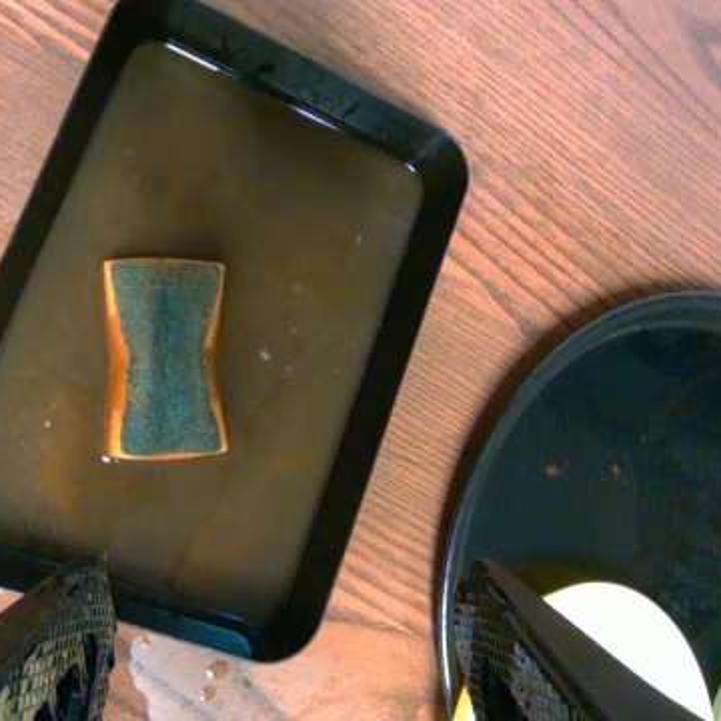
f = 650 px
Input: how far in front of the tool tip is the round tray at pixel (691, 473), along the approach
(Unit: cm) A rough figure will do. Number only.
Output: 26
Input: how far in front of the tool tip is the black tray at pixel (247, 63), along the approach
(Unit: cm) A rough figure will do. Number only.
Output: 29
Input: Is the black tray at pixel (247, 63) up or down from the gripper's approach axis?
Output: up
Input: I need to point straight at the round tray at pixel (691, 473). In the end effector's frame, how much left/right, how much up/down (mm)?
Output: right: 255, then down: 169
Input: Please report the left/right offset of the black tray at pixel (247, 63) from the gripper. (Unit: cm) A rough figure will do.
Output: left: 2
